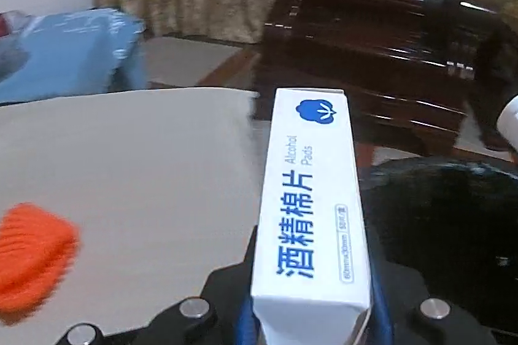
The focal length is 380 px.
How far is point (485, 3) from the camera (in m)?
1.108
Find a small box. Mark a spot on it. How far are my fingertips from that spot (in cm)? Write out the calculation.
Where the fingertips would meet: pixel (314, 246), depth: about 13.1 cm
Small box: pixel (310, 286), depth: about 8.8 cm
Ahead = object depth - fingertip depth = 8.8 - 13.1 = -4.3 cm
Right of the fingertips: about -0.1 cm
Down from the fingertips: about -0.1 cm
Straight-line distance = sqrt(ahead^2 + right^2 + down^2) = sqrt((-4.3)^2 + (-0.1)^2 + (-0.1)^2) = 4.3 cm
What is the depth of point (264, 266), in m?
0.091
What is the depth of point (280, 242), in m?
0.098
